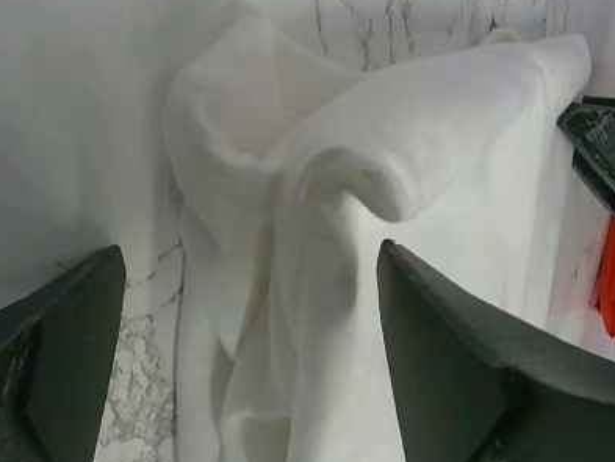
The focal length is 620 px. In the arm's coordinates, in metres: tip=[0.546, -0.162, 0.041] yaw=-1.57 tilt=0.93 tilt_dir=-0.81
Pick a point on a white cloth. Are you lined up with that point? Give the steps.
White cloth: at (310, 162)
Spot straight below the gripper: (207, 243)
Gap right in the picture ≈ 0.012 m
Gap up in the picture ≈ 0.024 m
Picture right, in the arm's axes = (cos(yaw), sin(yaw)) = (cos(-1.57), sin(-1.57)) = (0.001, -1.000)
Picture up, in the arm's axes = (-sin(yaw), cos(yaw)) = (1.000, 0.001)
Move = gap right × picture right + gap up × picture up = 0.012 × (0.001, -1.000) + 0.024 × (1.000, 0.001) = (0.024, -0.012) m
New position = tip + move = (0.546, -0.162) + (0.024, -0.012) = (0.570, -0.174) m
Length of the move = √(0.024² + (-0.012)²) = 0.027 m
Lined up (within 0.02 m)? 0.027 ≥ 0.02, so no
